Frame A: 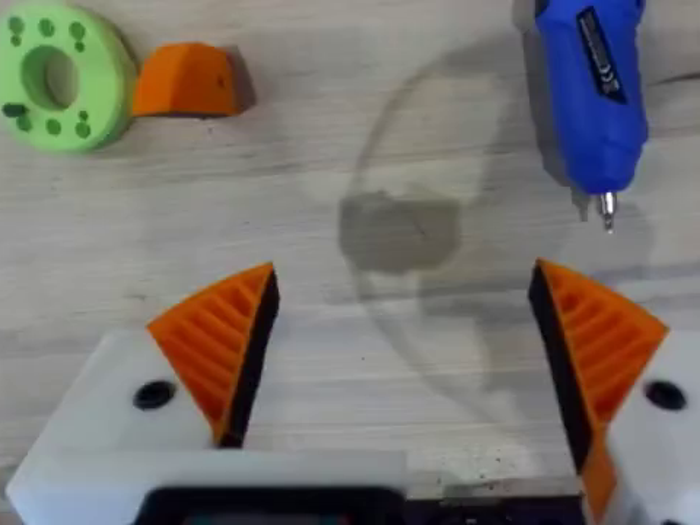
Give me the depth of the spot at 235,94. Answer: 33.9cm
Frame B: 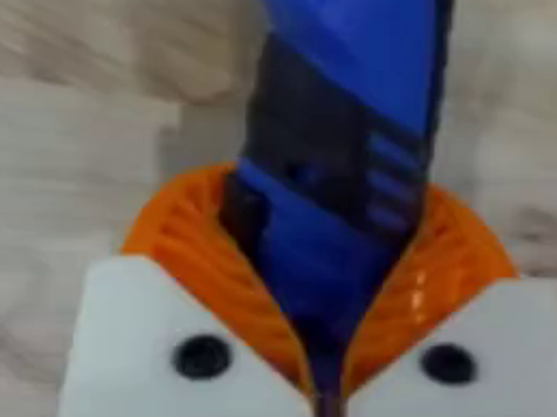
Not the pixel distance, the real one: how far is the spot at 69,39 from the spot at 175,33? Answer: 3.2cm
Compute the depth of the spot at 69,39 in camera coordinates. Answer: 23.8cm
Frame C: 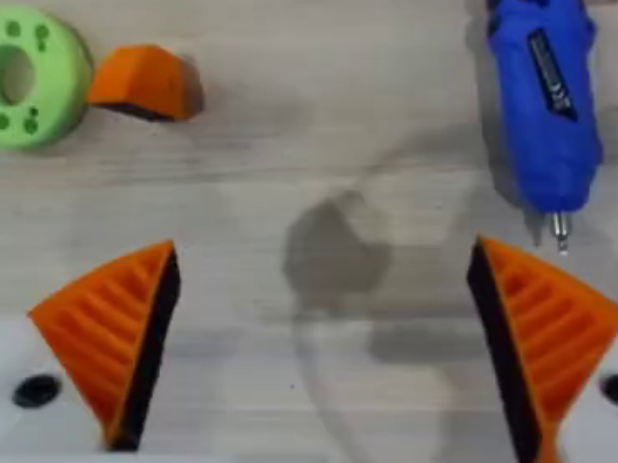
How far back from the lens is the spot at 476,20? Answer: 35.5cm
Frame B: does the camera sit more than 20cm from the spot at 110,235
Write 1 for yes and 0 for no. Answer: 1
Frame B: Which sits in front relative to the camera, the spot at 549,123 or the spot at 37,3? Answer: the spot at 37,3
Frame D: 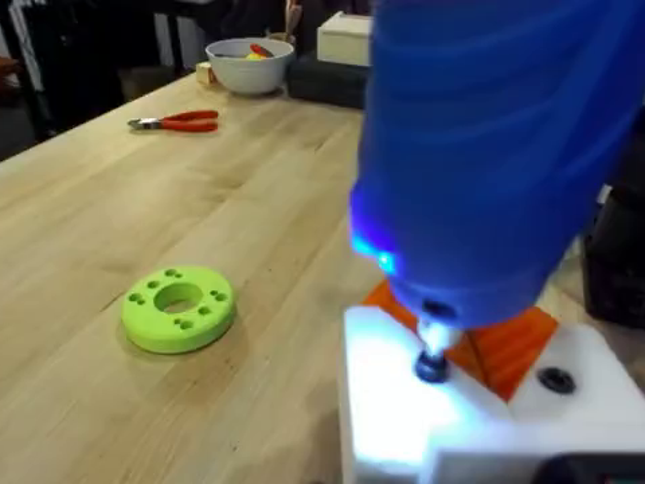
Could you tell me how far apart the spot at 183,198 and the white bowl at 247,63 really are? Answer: 33.9cm
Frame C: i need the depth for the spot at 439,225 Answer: 36.5cm
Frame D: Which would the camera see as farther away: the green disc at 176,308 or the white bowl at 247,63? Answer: the white bowl
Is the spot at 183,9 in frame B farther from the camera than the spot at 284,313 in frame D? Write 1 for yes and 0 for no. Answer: 0
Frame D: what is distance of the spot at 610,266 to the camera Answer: 44.4cm
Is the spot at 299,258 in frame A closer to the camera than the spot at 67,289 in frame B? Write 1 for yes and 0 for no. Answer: 0
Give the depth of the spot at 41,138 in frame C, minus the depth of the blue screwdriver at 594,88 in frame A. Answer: 11.8cm
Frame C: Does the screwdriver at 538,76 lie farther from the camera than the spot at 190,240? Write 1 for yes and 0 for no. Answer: 0
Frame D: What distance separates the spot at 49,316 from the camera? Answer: 40.3cm
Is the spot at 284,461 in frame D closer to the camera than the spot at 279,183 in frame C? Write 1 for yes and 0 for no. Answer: 1
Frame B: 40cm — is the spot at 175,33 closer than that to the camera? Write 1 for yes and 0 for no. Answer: 1
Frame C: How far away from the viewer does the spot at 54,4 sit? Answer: 39.3cm
